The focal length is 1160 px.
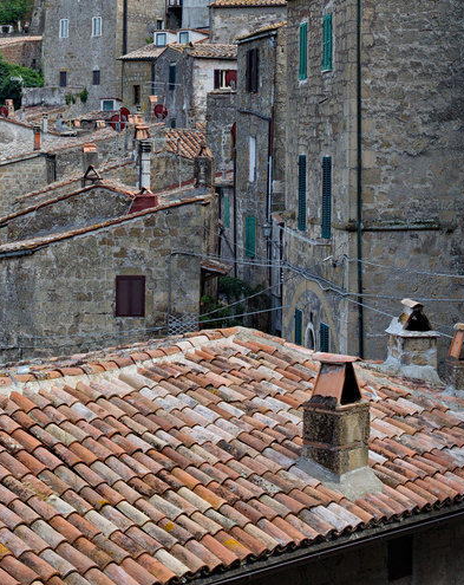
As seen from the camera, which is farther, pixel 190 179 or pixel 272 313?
pixel 190 179

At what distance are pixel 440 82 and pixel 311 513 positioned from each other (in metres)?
12.7

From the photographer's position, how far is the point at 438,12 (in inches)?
770

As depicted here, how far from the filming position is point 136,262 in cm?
2298

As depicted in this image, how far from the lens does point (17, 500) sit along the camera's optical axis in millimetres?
7829

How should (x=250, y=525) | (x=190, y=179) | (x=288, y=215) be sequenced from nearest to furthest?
(x=250, y=525) → (x=288, y=215) → (x=190, y=179)

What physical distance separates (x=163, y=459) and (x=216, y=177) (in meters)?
23.0

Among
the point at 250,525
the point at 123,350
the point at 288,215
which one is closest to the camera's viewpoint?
the point at 250,525

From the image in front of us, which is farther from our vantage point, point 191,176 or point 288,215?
point 191,176

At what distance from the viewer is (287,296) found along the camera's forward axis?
24.4 metres

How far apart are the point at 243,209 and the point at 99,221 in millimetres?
5222

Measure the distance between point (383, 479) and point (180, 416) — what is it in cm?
174

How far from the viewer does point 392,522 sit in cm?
864

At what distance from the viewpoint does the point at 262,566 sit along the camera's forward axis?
25.5 ft

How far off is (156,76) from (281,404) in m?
38.2

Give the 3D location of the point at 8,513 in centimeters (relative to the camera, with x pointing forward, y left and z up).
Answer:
(766, 144, -141)

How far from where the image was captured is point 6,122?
139 feet

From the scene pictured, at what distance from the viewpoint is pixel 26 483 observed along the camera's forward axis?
26.5ft

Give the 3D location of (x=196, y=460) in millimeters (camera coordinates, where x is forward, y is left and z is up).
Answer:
(8975, 269, -1259)

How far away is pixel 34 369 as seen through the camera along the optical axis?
10445 millimetres

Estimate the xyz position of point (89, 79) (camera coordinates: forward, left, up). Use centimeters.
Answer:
(6041, 752, 1116)

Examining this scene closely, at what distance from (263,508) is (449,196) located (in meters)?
12.5

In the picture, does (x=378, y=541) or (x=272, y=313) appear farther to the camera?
(x=272, y=313)
